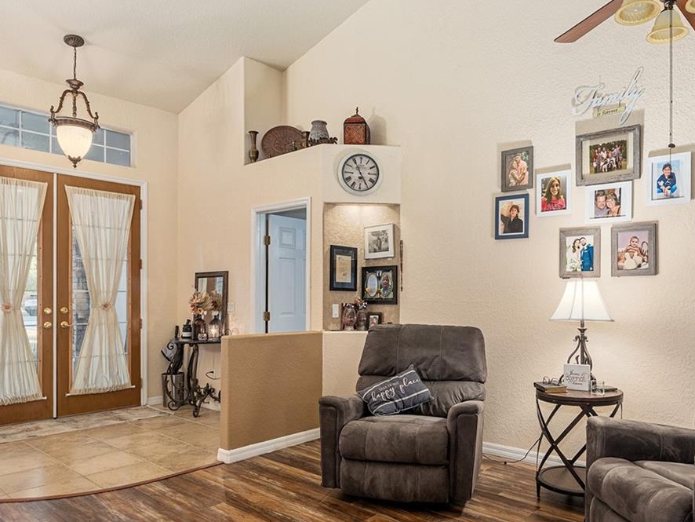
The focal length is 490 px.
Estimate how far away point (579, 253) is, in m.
3.33
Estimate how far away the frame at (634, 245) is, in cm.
313.3
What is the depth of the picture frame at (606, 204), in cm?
319.5
